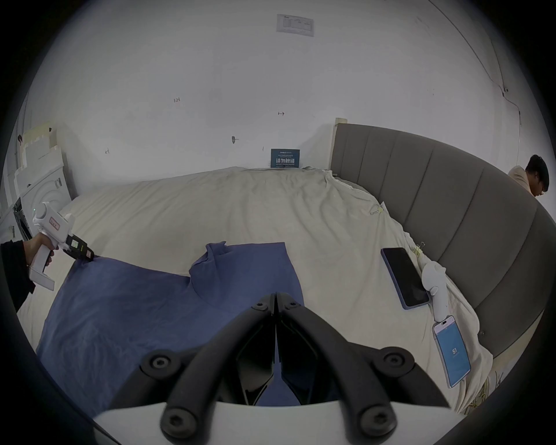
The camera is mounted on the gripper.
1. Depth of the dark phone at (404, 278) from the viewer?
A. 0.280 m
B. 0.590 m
A.
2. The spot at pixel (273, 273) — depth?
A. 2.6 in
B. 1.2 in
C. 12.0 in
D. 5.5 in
C.
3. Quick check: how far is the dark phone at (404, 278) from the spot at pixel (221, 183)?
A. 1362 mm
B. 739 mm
B.
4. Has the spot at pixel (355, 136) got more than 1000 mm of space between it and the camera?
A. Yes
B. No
B.
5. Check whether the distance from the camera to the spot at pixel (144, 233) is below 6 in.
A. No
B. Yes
A.
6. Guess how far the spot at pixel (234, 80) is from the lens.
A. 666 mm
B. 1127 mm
A.
